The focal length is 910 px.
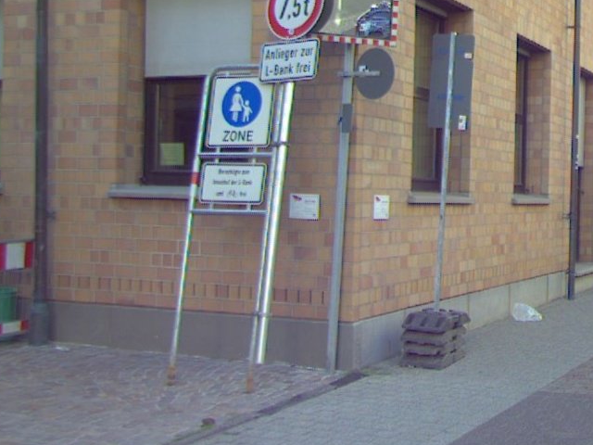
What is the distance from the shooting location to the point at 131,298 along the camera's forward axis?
30.9ft

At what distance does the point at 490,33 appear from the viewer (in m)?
10.8

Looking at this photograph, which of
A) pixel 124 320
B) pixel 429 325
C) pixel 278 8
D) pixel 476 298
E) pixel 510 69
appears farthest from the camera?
pixel 510 69

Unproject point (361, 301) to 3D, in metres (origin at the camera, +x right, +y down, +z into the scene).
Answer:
(0.59, 0.68, 8.29)

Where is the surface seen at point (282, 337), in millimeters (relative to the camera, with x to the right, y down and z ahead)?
(-89, 981, 8407)

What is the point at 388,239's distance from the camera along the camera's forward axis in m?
8.78

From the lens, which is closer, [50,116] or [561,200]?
[50,116]

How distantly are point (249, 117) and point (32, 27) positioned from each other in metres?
2.94

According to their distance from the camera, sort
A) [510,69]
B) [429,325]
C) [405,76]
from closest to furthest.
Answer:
[429,325], [405,76], [510,69]

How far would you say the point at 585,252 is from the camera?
50.7 feet

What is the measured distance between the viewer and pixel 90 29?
959 cm

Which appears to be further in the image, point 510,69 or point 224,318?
point 510,69

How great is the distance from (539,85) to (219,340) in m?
6.50

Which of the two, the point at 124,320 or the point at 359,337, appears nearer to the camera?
the point at 359,337

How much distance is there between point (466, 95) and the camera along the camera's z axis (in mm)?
10297

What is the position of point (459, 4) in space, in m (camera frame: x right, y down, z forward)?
(1.82, -2.38, 10.20)

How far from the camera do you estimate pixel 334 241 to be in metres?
8.08

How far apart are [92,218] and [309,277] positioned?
8.09 feet

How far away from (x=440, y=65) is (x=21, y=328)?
4.74 metres

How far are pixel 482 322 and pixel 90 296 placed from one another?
420 cm

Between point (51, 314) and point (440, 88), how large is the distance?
14.5 ft

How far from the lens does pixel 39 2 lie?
9.90 meters

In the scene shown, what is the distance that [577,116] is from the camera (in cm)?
1527
